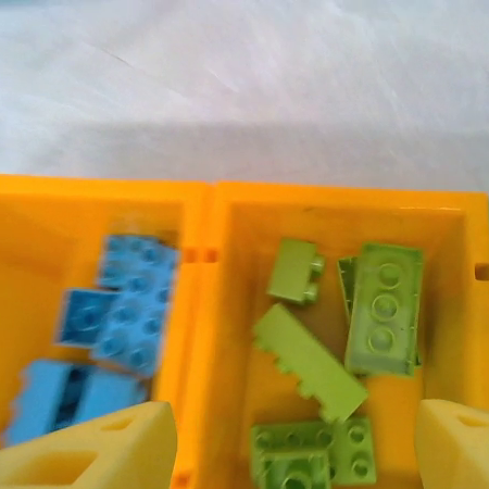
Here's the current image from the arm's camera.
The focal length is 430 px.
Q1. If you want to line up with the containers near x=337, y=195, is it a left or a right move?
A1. right

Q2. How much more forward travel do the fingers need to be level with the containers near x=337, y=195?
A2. 11.1 cm

